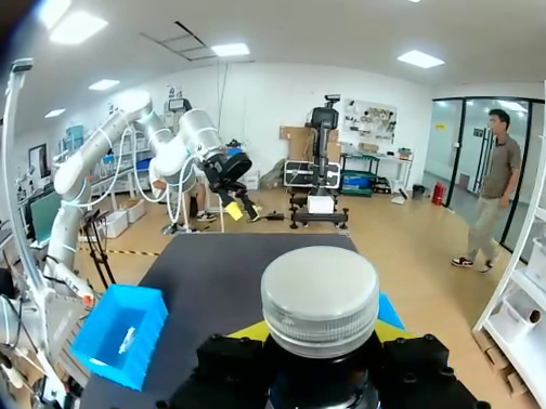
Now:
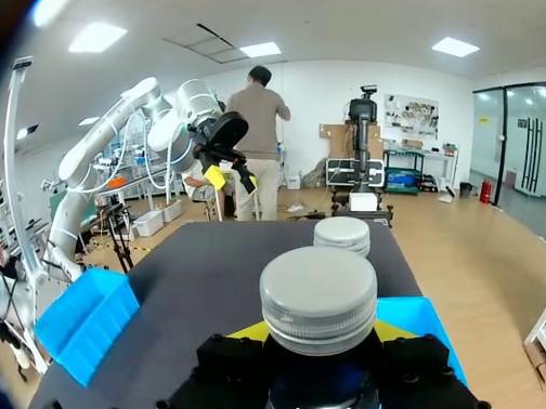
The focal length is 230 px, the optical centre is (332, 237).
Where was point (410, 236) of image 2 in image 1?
[364, 237]
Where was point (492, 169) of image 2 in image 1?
[445, 172]
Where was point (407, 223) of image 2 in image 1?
[362, 224]
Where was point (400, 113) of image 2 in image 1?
[358, 117]
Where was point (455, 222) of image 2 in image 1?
[407, 223]
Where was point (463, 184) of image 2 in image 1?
[415, 186]
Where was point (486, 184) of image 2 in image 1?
[439, 187]
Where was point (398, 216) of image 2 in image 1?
[352, 218]
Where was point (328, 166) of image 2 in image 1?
[287, 167]
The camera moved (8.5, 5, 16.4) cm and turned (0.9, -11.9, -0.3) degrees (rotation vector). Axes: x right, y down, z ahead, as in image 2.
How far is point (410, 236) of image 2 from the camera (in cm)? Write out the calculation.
Match in image 1: (364, 237)
Lens distortion: small
Without the rotation = (364, 237) rotated by (-0.9, 11.9, 0.3) degrees = (415, 241)
Shift in x = 415 - 410 = 5 px, too small to triangulate
Depth ≈ 233.5 cm
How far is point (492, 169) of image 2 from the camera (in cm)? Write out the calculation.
Match in image 1: (445, 172)
Lens distortion: too large to triangulate
Depth ≈ 339.5 cm
